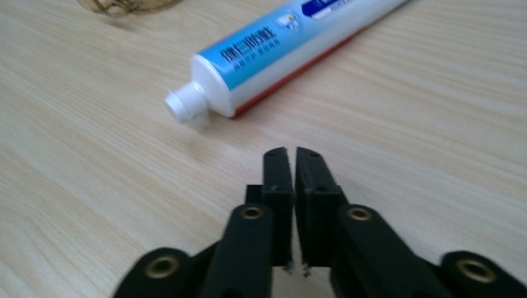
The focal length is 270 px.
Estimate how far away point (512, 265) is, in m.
0.110
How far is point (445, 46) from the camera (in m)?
0.172
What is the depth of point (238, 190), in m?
0.137
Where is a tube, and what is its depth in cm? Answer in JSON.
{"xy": [249, 63], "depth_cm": 13.8}
